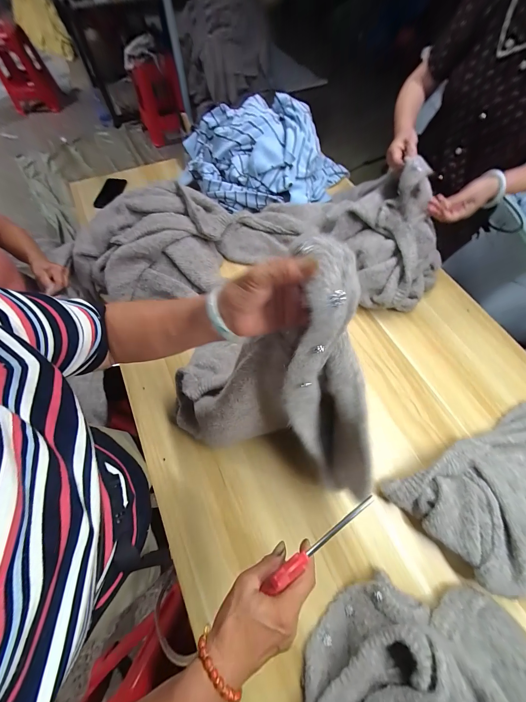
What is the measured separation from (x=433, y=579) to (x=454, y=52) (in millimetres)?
1188

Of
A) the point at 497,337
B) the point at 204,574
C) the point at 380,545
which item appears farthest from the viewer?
the point at 497,337

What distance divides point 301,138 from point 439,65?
14.45 inches

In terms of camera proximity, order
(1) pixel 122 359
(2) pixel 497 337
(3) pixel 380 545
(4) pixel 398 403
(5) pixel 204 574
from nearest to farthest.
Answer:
(1) pixel 122 359 → (5) pixel 204 574 → (3) pixel 380 545 → (4) pixel 398 403 → (2) pixel 497 337

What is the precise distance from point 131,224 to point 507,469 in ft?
3.318

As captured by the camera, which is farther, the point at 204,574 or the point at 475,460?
the point at 475,460

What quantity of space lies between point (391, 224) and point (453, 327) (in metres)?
0.350

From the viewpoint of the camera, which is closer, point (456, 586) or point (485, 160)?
point (456, 586)

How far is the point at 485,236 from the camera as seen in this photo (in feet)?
2.783

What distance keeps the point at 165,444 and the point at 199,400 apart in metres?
0.160

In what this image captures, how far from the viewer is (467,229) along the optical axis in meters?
0.803

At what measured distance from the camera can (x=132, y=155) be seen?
7.071ft

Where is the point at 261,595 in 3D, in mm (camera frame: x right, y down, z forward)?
(-2, 266, 275)

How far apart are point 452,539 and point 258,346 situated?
50.6cm

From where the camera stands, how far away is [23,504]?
0.187 metres

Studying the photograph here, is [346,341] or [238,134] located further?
[238,134]

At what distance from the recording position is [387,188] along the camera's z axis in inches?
26.75

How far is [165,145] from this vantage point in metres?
2.057

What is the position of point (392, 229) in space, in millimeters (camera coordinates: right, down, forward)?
(334, -312, 650)

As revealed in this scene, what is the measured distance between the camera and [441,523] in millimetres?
465

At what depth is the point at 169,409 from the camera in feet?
1.954

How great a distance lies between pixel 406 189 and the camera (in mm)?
612

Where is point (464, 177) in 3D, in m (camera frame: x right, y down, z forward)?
(0.558, -0.481, 0.699)
